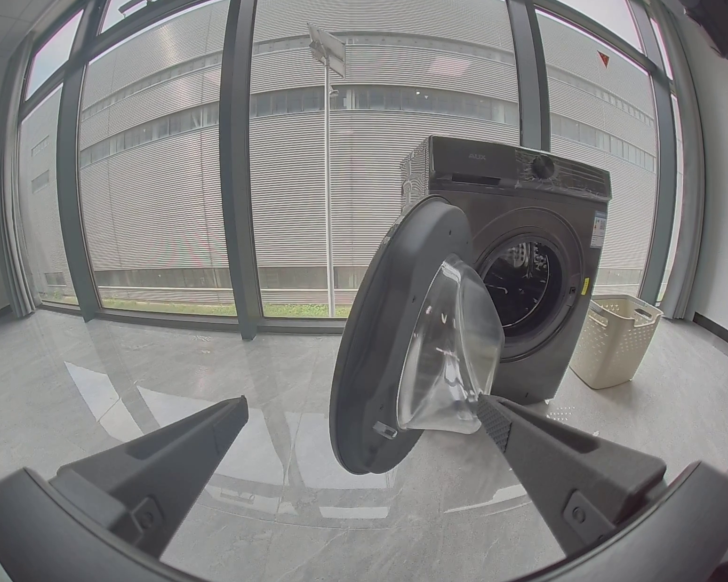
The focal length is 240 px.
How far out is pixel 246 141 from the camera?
0.97 metres

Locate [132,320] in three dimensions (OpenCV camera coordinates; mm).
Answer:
(-1557, 222, 1251)

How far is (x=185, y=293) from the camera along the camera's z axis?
4.182 feet

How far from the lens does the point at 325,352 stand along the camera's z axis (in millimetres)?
1135

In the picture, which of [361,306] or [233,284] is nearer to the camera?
[361,306]

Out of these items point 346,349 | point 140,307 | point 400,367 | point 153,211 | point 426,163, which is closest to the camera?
point 346,349

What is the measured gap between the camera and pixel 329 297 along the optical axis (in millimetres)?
1275

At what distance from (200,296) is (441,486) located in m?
1.47

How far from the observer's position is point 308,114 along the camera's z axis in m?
0.96

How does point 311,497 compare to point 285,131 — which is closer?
point 311,497

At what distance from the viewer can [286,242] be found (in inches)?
46.36

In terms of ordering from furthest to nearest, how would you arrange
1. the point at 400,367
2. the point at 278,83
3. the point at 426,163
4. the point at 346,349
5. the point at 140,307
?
the point at 140,307
the point at 278,83
the point at 426,163
the point at 400,367
the point at 346,349

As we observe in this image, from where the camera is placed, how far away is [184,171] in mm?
1016

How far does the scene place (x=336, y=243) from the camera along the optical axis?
118.2cm

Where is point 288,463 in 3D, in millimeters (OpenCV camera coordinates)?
(-209, 494, 597)

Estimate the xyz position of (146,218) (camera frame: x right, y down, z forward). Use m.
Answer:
(-1.284, -0.415, 1.096)

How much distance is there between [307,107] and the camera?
94.6cm

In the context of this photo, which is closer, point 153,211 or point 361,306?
point 361,306

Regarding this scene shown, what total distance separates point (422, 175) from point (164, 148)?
1398mm

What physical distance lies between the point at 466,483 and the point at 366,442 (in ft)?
1.77

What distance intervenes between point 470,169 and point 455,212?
0.801ft

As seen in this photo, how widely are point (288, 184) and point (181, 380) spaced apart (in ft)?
3.34

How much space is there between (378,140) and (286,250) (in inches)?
27.42
